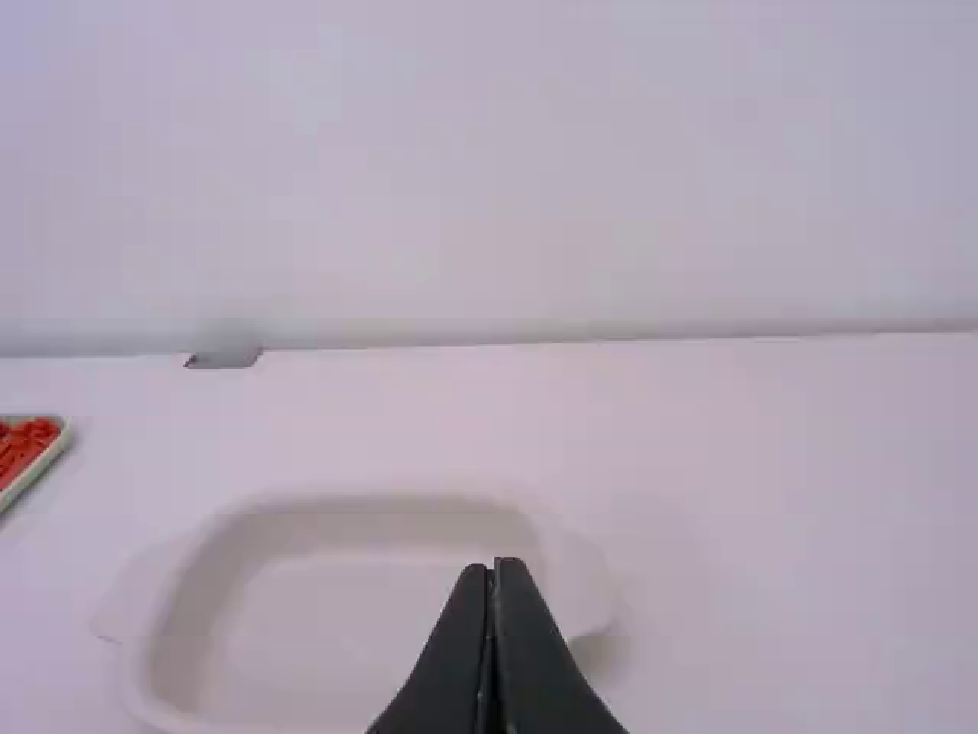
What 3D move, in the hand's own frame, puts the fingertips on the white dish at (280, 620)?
left by 11.3 centimetres; down by 18.1 centimetres; forward by 15.6 centimetres
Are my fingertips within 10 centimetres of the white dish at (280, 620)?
no
